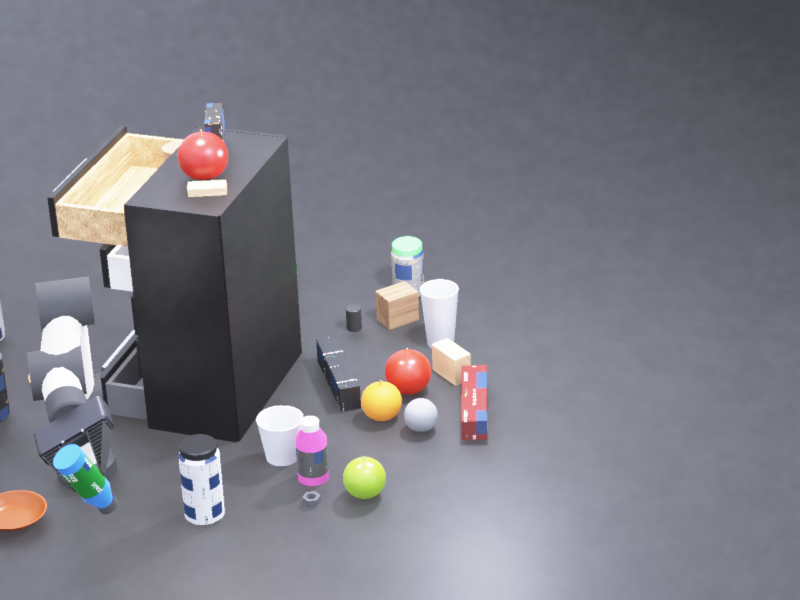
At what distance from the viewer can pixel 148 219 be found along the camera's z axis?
11.405ft

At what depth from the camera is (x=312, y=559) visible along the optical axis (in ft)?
10.99

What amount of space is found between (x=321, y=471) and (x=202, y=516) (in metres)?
0.22

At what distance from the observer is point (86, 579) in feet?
10.91

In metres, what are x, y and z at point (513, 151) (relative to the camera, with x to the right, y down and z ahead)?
(0.244, -0.319, 4.593)

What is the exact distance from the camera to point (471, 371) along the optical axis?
3744 millimetres

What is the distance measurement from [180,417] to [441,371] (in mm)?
479

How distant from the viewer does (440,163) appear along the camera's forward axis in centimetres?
455.4

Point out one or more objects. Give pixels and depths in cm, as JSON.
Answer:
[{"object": "cup", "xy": [279, 433], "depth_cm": 353.3}]

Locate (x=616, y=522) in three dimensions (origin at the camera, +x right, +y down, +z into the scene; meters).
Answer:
(0.345, 0.355, 3.407)

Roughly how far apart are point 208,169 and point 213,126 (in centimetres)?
10.7

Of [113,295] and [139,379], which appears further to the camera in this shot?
[113,295]

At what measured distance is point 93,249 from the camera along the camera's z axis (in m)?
4.27

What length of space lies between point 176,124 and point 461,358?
4.195 ft

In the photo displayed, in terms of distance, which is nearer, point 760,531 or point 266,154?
point 760,531

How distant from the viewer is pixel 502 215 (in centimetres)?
433.7

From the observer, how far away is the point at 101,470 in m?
3.10

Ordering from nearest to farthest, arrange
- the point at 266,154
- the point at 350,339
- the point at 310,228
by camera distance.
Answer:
the point at 266,154
the point at 350,339
the point at 310,228
